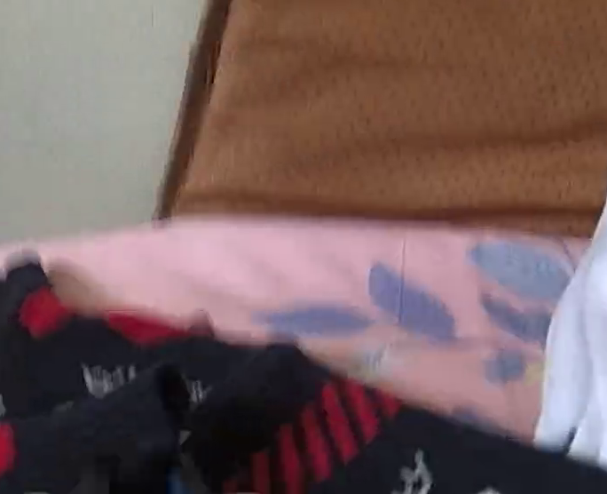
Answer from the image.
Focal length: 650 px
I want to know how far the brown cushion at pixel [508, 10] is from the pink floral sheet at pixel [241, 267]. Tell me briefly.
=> Looks like 164 millimeters.
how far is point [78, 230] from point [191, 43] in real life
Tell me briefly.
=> Roughly 131 millimeters in a straight line.
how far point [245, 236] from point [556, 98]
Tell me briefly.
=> About 160 millimeters apart.
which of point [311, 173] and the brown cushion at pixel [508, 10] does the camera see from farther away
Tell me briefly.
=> Point [311, 173] is further.
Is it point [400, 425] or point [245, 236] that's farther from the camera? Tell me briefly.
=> Farther: point [245, 236]
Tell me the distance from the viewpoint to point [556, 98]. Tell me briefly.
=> That's 288 millimeters.
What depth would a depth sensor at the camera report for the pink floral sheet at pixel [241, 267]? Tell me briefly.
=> The depth is 286 millimeters.
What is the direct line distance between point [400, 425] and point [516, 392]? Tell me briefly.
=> Close to 67 millimeters.
